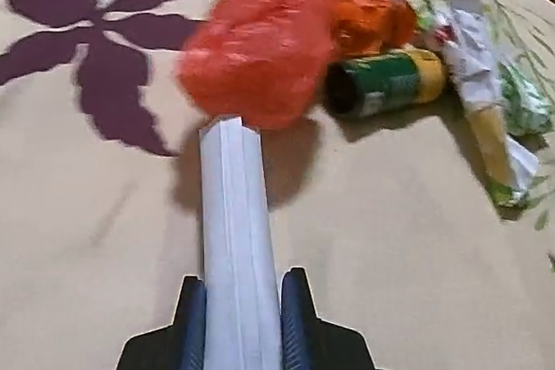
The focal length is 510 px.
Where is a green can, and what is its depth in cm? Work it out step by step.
Pixel: (388, 93)
Edge pixels: (378, 55), (391, 112)
Apparent span = √((391 - 378)² + (112 - 55)²) = 58 px
Real span ≈ 2.3 cm
Depth = focal length × real span / apparent span = 510 × 2.3 / 58 = 20.2 cm
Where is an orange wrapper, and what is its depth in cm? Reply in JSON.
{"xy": [371, 11], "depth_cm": 20.3}
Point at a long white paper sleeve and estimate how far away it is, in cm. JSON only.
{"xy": [236, 240], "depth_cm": 12.6}
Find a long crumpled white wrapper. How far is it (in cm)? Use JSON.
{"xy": [478, 101], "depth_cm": 18.5}
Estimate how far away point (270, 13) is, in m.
0.170
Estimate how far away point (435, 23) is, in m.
0.225
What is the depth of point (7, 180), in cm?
16.1
